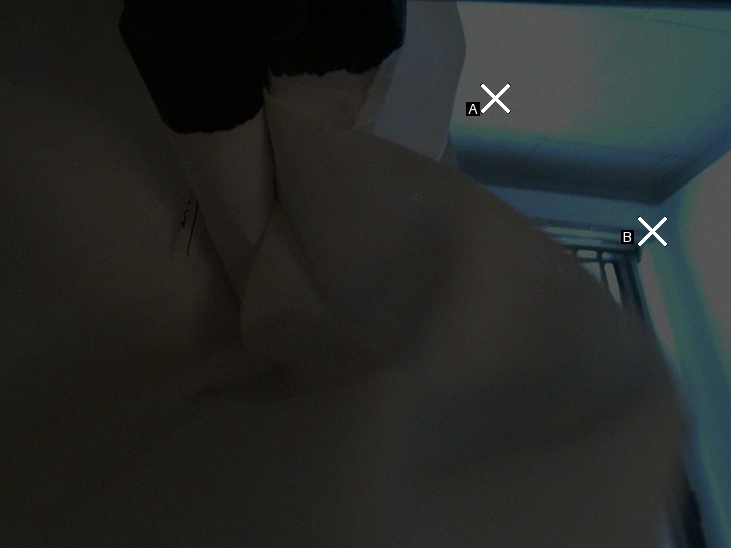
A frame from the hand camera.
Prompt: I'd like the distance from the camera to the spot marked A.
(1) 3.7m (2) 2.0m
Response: 2

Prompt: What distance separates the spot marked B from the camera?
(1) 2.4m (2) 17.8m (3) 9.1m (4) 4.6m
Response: 1

